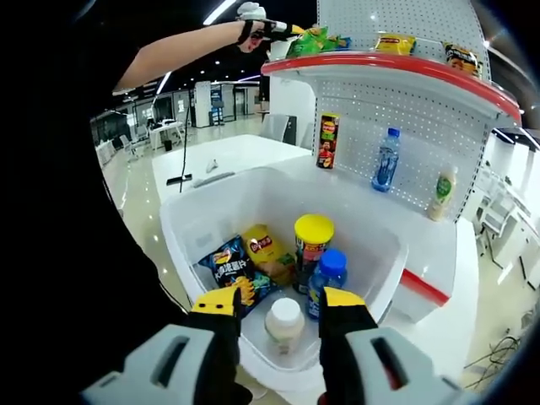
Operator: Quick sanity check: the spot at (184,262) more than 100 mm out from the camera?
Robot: Yes.
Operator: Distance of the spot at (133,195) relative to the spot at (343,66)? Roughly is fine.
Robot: 3397 mm.
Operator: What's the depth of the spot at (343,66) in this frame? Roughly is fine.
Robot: 280 mm.
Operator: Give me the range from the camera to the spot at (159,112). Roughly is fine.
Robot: 5218 mm.
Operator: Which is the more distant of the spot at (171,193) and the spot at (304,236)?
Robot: The spot at (171,193).
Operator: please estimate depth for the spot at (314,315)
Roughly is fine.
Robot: 317 mm.
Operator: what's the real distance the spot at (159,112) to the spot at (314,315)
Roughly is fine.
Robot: 7804 mm.
